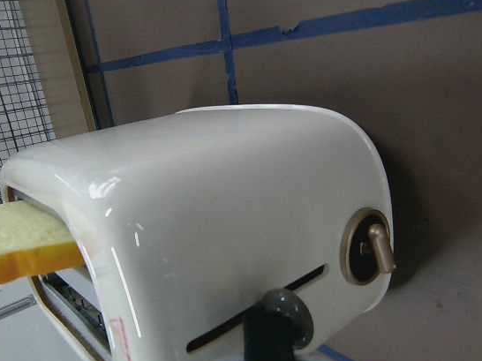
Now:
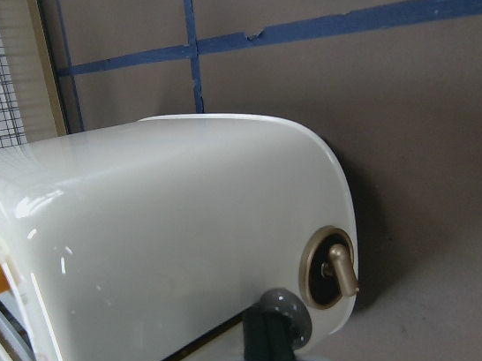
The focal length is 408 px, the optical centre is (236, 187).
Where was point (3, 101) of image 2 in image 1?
[32, 99]
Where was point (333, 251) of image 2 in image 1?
[372, 231]
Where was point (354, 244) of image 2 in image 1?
[390, 224]
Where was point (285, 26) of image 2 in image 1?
[320, 20]
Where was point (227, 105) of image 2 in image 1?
[261, 96]
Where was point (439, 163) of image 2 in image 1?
[474, 146]
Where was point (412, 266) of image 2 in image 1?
[448, 243]
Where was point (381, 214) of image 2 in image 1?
[417, 196]
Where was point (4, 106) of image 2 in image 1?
[33, 103]
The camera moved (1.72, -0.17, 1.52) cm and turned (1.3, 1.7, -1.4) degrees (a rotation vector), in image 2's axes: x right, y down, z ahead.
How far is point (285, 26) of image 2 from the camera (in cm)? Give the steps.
Same point in image 1: (320, 20)
Lens distortion: small
With the camera's turn undone = (320, 20) rotated by (-1.3, -1.7, 1.4) degrees = (311, 34)
Parallax in x = 311 - 285 = 26 px
Pixels from centre = 311 - 236 = 75 px
Depth = (focal length * move right - pixels from centre * move ahead) / parallax = (408 * 1.72 - 75 * 1.52) / 26 = (701.76 - 114) / 26 = 587.76 / 26 = 22.6 cm
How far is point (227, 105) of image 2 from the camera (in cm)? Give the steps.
Same point in image 1: (261, 96)
Lens distortion: small
With the camera's turn undone = (261, 96) rotated by (-1.3, -1.7, 1.4) degrees = (251, 106)
Parallax in x = 251 - 227 = 24 px
Pixels from centre = 251 - 236 = 15 px
Depth = (focal length * move right - pixels from centre * move ahead) / parallax = (408 * 1.72 - 15 * 1.52) / 24 = (701.76 - 22.8) / 24 = 678.96 / 24 = 28.3 cm
